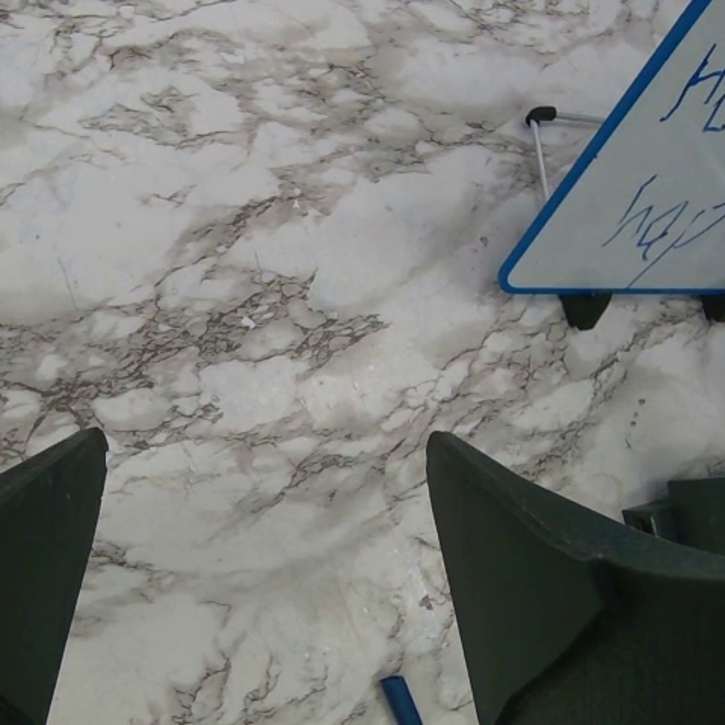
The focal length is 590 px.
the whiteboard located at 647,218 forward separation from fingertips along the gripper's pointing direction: 22 centimeters
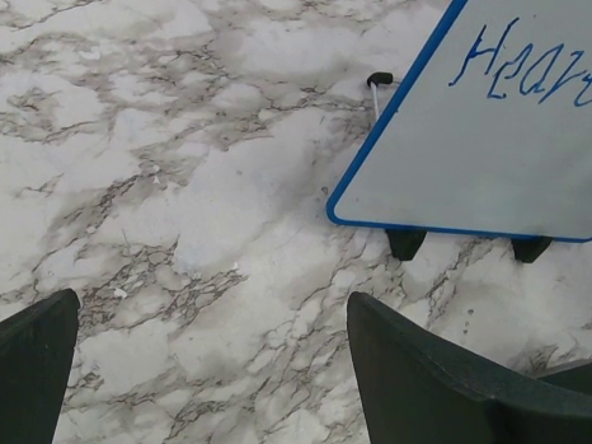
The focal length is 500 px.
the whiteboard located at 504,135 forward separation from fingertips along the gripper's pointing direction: 19 centimeters
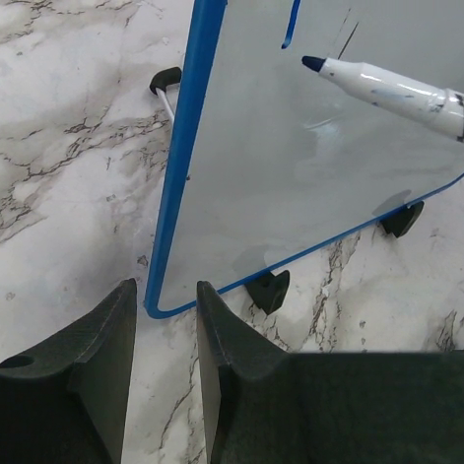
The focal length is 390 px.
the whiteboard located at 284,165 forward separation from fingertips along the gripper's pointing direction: 4 centimeters
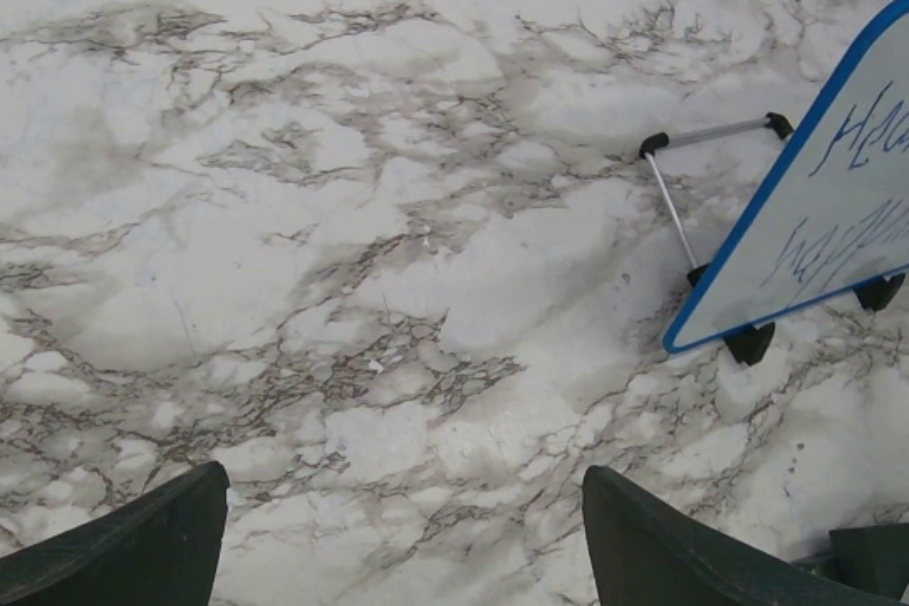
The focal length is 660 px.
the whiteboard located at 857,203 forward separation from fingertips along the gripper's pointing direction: 23 centimeters
